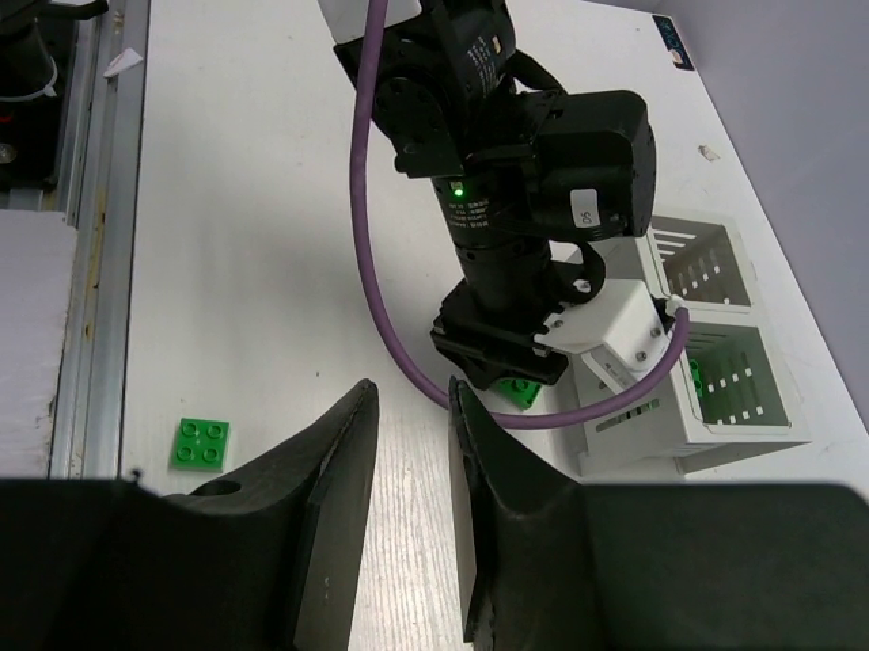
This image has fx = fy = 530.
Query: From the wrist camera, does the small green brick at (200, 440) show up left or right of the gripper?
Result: left
